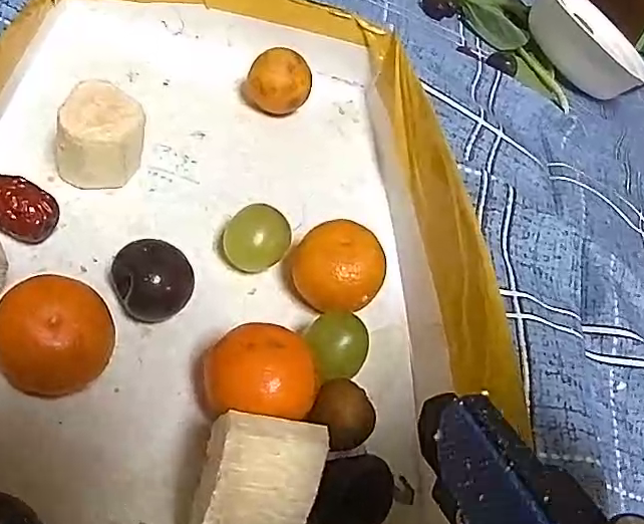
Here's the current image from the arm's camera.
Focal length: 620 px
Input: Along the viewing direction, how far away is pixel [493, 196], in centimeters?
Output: Estimated at 32.0 centimeters.
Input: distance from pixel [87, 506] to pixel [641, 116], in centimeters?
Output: About 59.7 centimeters.
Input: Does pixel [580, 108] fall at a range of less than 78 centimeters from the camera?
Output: Yes.
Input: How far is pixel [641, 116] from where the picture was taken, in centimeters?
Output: Somewhere near 55.3 centimeters.
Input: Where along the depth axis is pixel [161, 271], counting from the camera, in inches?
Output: Looks like 7.6 inches.
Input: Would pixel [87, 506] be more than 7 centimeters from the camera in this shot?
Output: Yes.
